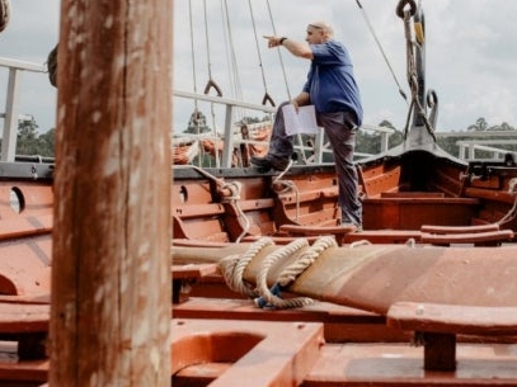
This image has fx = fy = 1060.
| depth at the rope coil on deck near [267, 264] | 458 centimetres |
